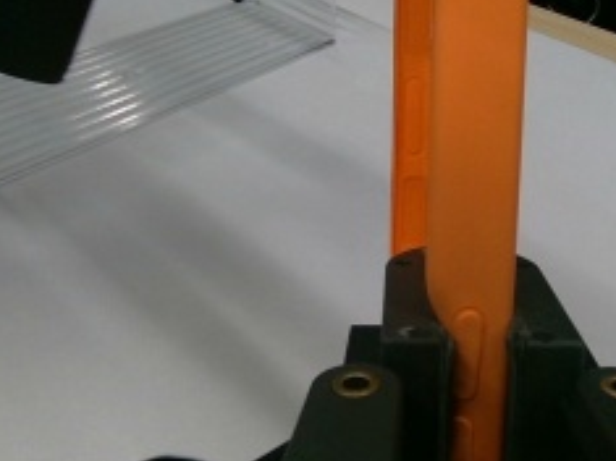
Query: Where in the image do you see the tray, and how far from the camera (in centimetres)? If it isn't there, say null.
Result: x=93, y=100, 34 centimetres
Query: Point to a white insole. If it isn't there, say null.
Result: null
